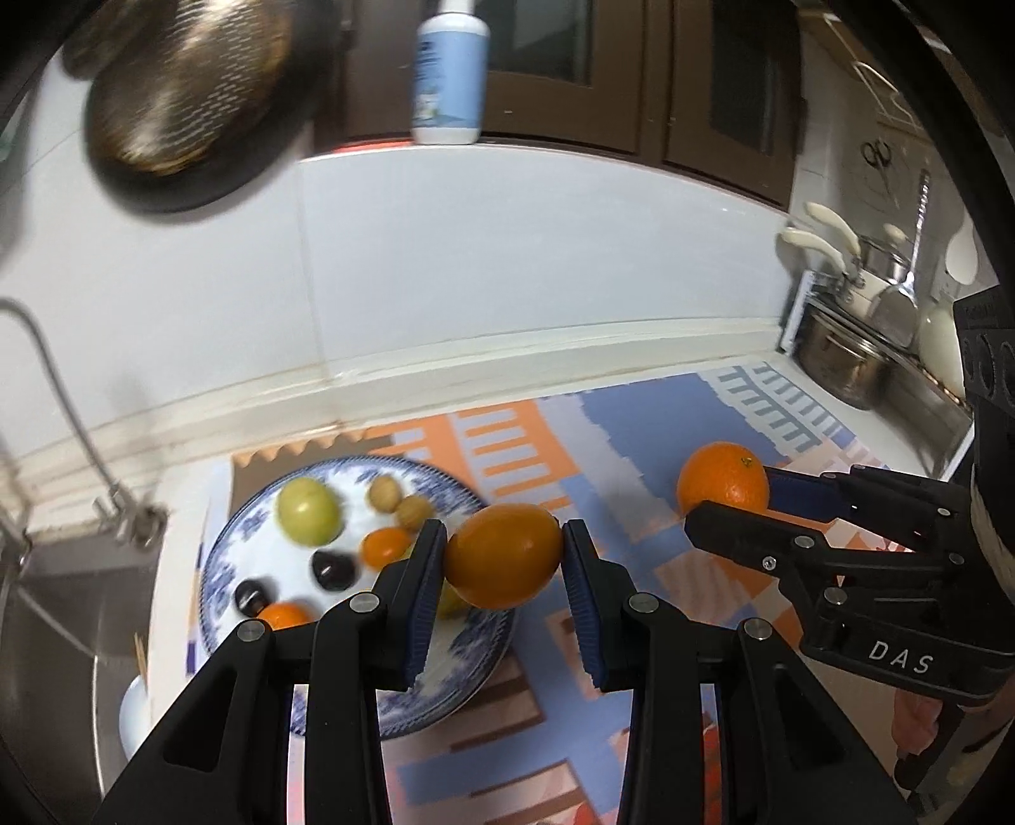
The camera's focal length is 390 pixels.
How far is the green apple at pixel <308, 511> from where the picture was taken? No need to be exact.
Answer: 23 cm
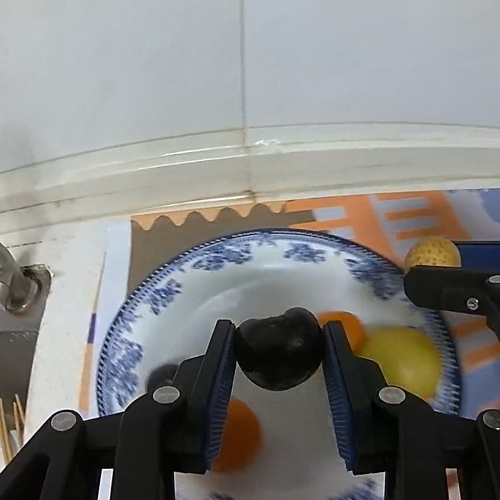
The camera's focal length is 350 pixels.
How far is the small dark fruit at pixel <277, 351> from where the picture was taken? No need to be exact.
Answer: 10 cm
